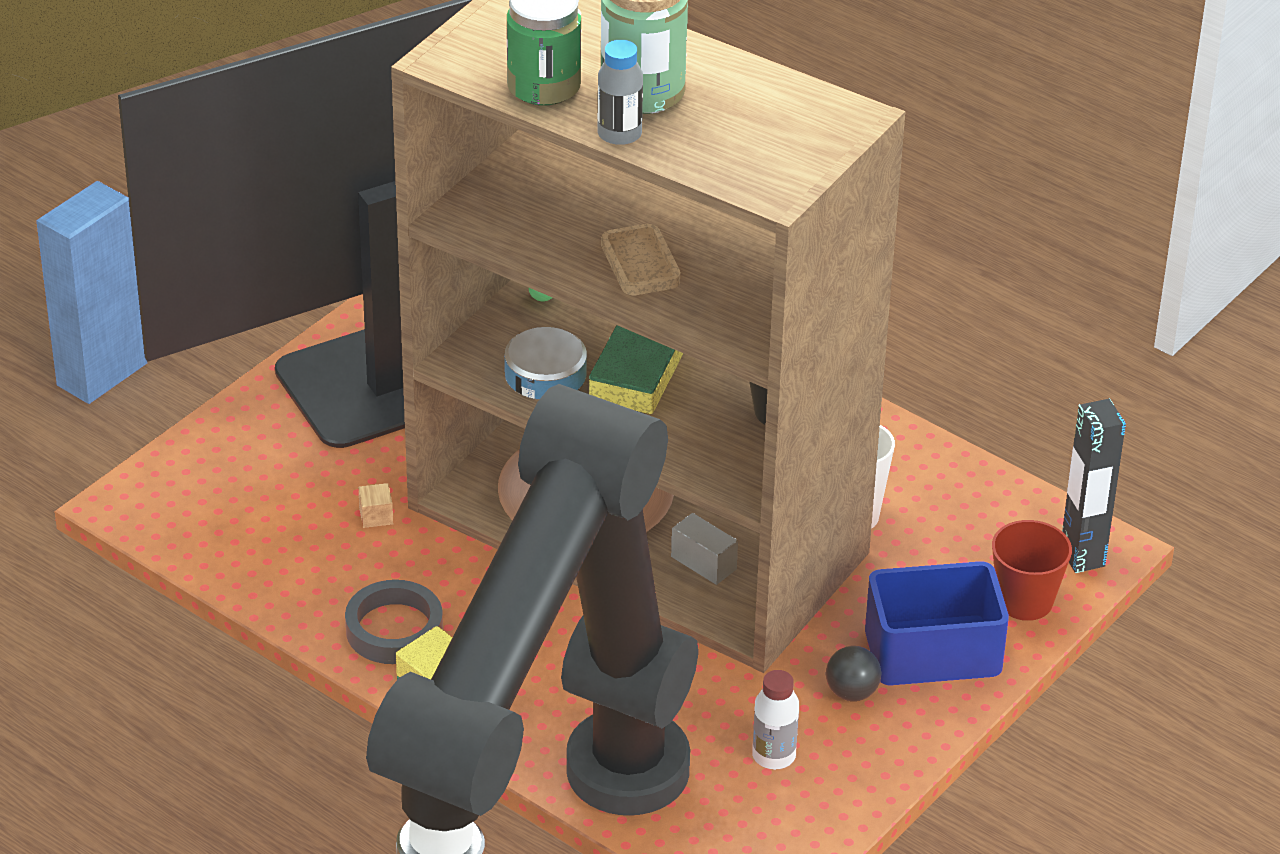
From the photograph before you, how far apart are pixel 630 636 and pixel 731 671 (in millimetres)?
332

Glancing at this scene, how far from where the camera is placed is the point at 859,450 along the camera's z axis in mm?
3579

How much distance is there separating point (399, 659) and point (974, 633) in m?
0.586

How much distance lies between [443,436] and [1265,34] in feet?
5.974

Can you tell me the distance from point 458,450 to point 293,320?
63.50 inches

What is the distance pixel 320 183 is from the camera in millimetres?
3694

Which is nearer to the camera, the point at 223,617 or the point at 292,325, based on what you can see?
the point at 223,617

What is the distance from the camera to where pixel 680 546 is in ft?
12.045

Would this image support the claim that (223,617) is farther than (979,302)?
No

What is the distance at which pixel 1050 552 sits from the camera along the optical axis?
3656mm

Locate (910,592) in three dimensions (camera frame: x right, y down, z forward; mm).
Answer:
(281, 172, 3614)

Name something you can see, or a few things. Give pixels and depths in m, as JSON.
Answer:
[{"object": "bottle", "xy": [620, 94], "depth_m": 3.253}, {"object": "bin", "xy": [936, 622], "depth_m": 3.640}]

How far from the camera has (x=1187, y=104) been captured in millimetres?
5815

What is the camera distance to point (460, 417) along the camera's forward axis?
3760mm

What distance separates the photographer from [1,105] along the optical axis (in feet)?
18.630

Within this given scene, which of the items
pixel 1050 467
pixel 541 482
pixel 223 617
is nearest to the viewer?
pixel 541 482

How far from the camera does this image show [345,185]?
3.713m

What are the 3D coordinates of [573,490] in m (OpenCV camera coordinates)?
(-0.058, 0.056, 3.042)
